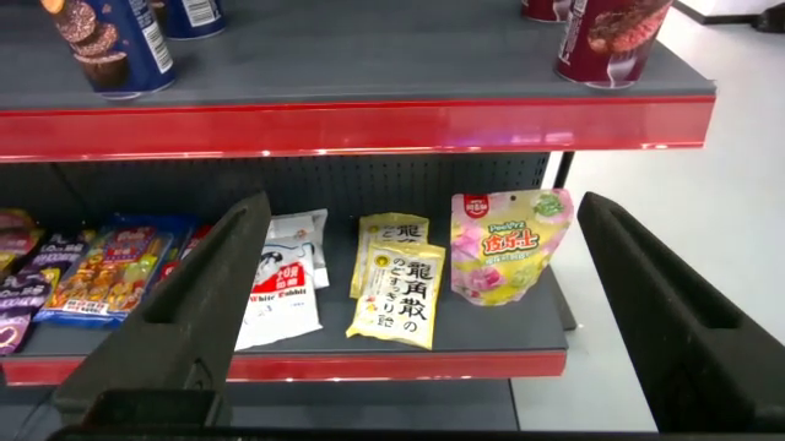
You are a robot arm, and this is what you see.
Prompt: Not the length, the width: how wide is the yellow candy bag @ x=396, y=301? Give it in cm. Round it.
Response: 12

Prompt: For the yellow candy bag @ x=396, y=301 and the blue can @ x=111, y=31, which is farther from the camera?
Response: yellow candy bag

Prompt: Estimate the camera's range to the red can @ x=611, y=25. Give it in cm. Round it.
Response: 28

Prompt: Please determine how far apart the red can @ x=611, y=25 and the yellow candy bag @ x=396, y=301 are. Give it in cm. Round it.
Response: 48

